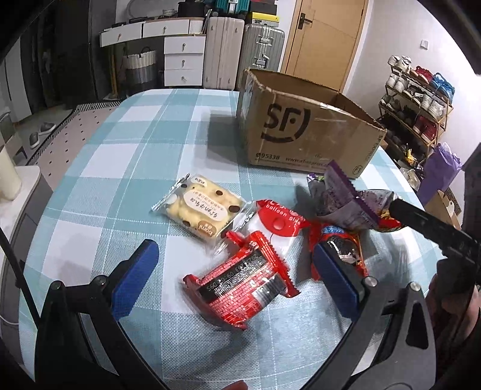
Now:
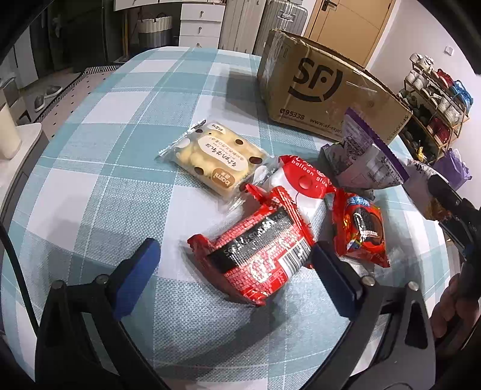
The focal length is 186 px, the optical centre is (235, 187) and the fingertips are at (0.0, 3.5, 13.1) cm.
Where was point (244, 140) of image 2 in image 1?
[223, 190]
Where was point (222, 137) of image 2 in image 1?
[203, 190]
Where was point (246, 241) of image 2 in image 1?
[226, 278]
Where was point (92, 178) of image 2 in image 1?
[97, 231]
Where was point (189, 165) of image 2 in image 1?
[178, 218]
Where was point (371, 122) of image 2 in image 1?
[342, 151]
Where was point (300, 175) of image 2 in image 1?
[274, 217]
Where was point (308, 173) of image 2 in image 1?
[281, 215]
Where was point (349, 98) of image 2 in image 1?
[320, 132]
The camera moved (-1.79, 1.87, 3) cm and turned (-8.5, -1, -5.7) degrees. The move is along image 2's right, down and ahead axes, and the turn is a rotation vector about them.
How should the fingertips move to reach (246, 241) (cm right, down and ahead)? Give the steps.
Match in image 1: (226, 278)
Lens distortion: too large to triangulate
Depth ≈ 11.0 cm
Right of the camera = (x - centre x) · depth / focal length = (246 - 235) · 11.0 / 186 = 0.7 cm
Down from the camera = (y - centre y) · depth / focal length = (241 - 187) · 11.0 / 186 = 3.2 cm
Offset = (right, down, depth) - fingertips = (0.7, 3.2, 11.0) - (0.0, 3.5, 13.1) = (0.7, -0.3, -2.1) cm
Would closing now pinch that exact spot? yes
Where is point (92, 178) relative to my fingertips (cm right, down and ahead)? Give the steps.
Match in image 1: (97, 231)
Lens distortion: too large to triangulate
Depth ≈ 15.0 cm
Right of the camera ≈ -14.9 cm
Down from the camera ≈ -1.0 cm
Offset = (right, down, depth) - fingertips = (-14.9, -1.0, 15.0) - (0.0, 3.5, 13.1) = (-14.9, -4.5, 1.9) cm
Would closing now pinch that exact spot? no
